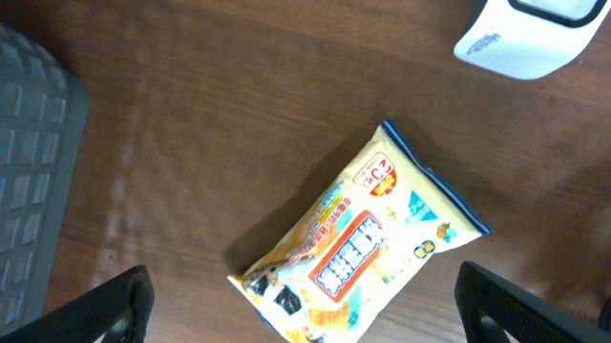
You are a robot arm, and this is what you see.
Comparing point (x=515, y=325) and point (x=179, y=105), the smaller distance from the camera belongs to point (x=515, y=325).
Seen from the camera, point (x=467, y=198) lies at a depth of 31.7 cm.
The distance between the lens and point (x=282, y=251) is 31.0 cm.
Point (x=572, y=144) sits 31.5 cm from the camera.
